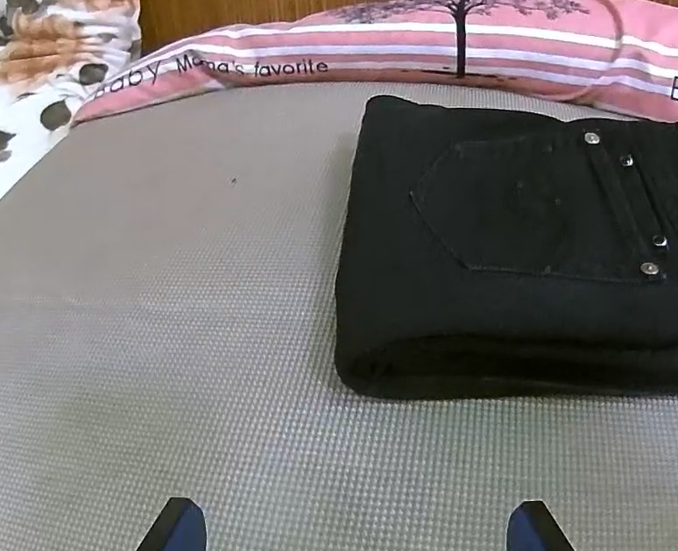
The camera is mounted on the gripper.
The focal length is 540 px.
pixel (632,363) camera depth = 21.7 cm
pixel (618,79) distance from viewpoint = 40.8 cm
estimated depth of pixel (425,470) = 21.1 cm
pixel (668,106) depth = 40.4 cm
